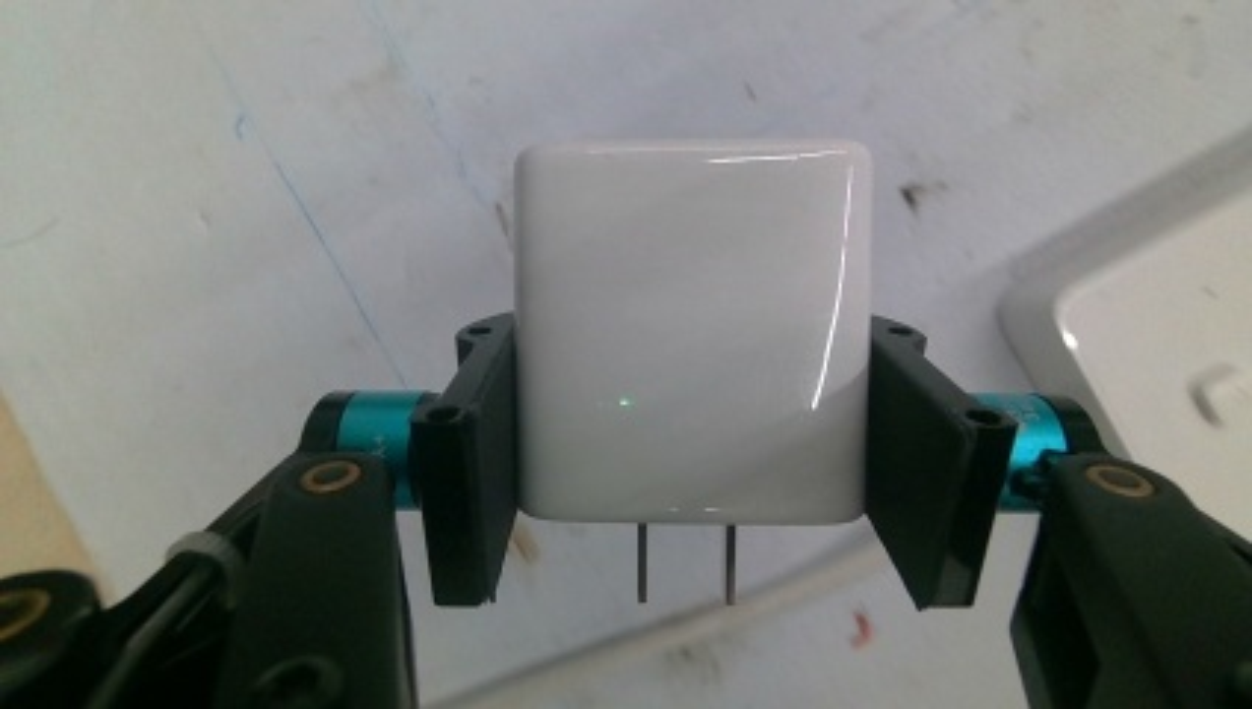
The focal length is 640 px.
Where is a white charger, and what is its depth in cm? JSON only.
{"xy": [692, 243], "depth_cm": 9.1}
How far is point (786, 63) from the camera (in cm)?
20.1
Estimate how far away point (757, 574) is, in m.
0.208
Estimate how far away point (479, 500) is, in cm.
7.9
